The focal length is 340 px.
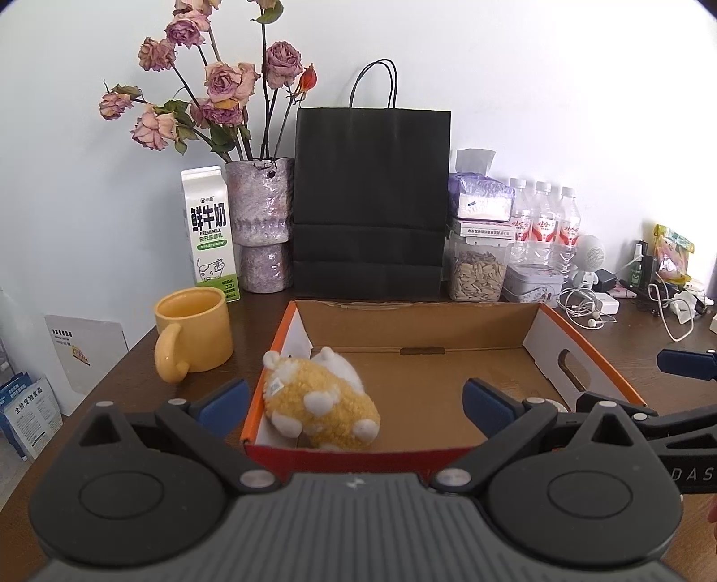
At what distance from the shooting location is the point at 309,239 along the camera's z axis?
56.2 cm

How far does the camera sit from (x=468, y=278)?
0.563 metres

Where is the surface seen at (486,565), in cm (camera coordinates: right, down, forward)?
(1.9, 4.0, 3.5)

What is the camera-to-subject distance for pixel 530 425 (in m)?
0.077

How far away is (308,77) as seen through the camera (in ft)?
1.182

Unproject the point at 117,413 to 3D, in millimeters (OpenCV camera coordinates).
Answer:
(-68, 32, 73)

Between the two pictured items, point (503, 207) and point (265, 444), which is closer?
point (265, 444)

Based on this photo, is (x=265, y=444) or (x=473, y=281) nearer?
(x=265, y=444)

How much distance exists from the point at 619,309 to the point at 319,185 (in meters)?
0.662

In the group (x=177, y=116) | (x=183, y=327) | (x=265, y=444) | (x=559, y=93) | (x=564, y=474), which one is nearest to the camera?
(x=564, y=474)

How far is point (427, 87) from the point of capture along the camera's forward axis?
0.541 meters

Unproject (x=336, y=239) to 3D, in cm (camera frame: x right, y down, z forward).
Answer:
(-3.4, -10.1, 55.9)

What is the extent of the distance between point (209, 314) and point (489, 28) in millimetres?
724

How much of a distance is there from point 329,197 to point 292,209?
0.072m

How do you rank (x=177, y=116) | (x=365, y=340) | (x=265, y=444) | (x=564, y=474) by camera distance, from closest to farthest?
(x=564, y=474)
(x=265, y=444)
(x=365, y=340)
(x=177, y=116)

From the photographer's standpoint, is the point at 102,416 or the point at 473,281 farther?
the point at 473,281

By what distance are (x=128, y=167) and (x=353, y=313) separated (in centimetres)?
65.6

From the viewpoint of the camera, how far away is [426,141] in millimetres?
485

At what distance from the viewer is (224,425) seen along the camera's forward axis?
110 mm

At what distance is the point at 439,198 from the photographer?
1.689 ft

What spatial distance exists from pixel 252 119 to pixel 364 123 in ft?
0.735

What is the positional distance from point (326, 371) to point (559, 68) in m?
0.753

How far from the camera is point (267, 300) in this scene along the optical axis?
0.573 metres
